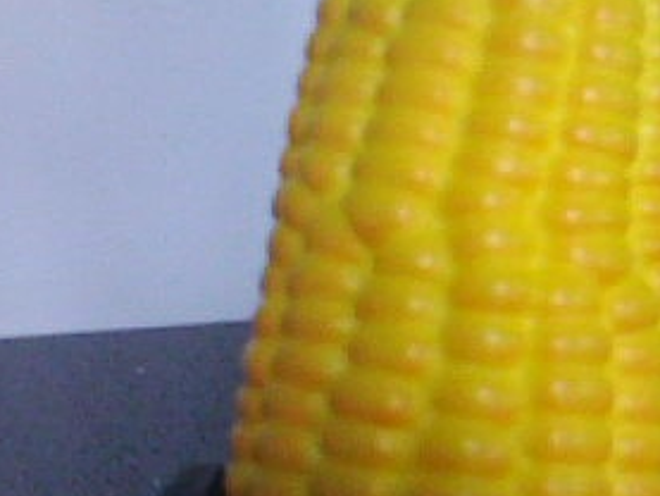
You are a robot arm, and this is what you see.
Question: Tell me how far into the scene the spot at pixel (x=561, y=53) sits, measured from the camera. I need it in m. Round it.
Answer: about 0.10 metres

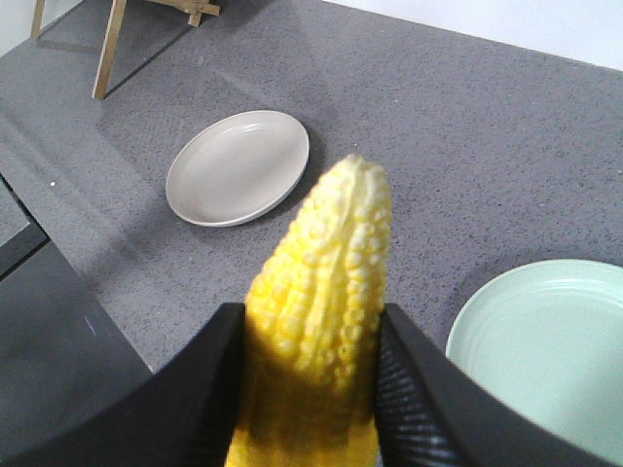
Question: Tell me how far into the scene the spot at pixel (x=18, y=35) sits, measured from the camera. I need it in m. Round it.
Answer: about 1.15 metres

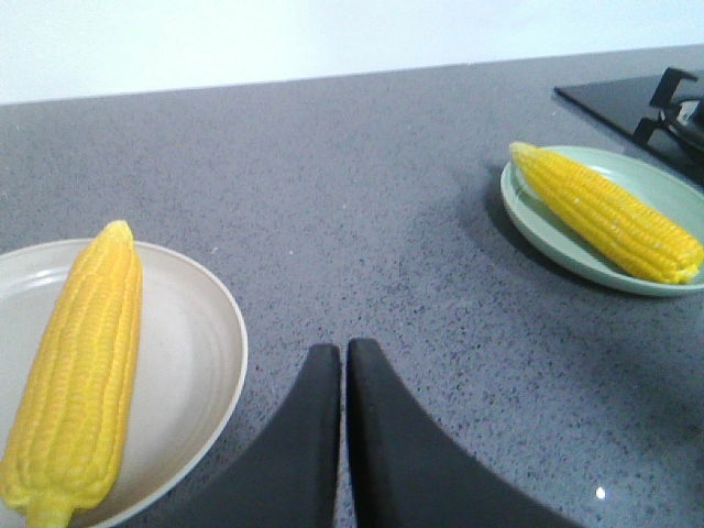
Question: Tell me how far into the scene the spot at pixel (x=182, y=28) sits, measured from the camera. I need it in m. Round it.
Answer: about 0.55 metres

